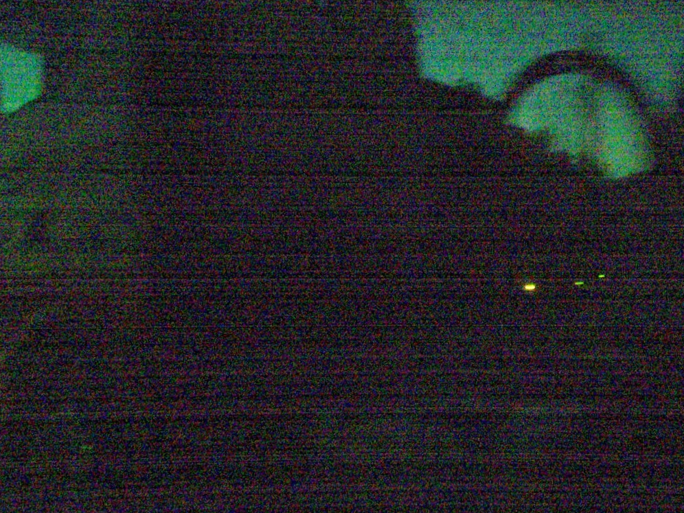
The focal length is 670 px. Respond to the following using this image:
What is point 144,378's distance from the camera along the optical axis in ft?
11.3

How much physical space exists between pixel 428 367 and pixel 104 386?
5.37ft

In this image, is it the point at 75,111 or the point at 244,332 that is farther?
the point at 75,111

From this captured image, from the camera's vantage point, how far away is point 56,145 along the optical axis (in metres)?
4.00

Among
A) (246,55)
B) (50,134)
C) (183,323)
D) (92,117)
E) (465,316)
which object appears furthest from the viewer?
(465,316)

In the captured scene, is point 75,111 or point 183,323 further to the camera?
point 75,111

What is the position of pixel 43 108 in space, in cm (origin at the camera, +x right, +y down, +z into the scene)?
(-162, -78, 405)

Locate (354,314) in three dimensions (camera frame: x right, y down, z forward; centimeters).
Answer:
(7, 30, 356)

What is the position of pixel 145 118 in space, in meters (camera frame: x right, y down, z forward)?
(-0.93, -0.64, 3.48)

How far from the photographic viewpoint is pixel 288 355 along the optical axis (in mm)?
3239

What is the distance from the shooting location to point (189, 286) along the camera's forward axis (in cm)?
327

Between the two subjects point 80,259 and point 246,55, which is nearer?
point 246,55

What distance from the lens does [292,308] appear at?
10.7ft

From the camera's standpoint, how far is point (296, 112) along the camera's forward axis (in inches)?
132

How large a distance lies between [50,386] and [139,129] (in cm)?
150

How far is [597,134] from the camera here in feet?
10.1

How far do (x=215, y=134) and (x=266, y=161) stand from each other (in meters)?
0.25

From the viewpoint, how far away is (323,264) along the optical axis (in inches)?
139

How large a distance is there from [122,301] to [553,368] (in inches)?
90.3

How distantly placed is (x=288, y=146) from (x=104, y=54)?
1.18 metres

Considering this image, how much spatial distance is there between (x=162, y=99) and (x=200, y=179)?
0.48m

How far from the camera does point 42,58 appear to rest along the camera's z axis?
13.4 feet

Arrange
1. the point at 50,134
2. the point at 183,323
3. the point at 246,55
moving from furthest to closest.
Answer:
the point at 50,134
the point at 183,323
the point at 246,55
